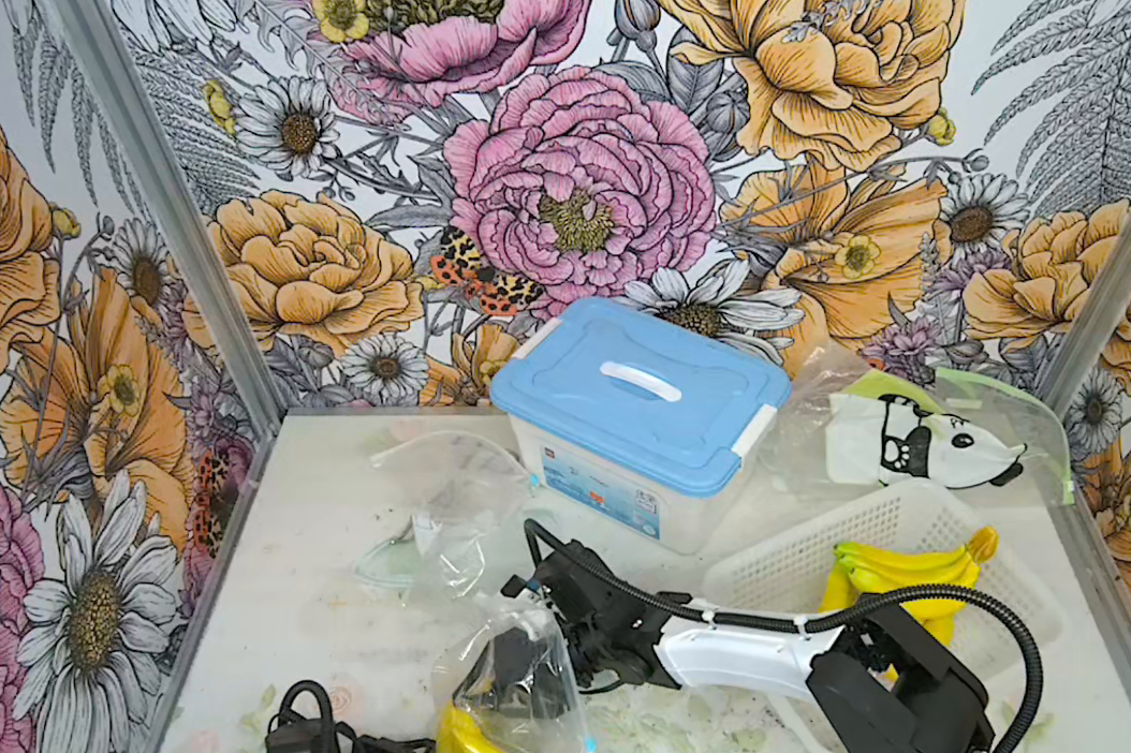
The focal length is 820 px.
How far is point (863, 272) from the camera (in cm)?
110.5
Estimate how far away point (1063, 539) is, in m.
1.11
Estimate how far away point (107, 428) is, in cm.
89.2
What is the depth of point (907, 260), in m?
1.09
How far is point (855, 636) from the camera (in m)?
0.59
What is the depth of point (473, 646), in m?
0.83
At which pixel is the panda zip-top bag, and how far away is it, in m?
(985, 431), 1.053 m
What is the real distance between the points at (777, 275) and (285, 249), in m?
0.65
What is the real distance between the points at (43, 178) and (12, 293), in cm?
12.8
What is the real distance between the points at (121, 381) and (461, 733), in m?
0.55
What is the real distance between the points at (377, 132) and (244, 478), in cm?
55.1
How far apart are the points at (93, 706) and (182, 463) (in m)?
0.32
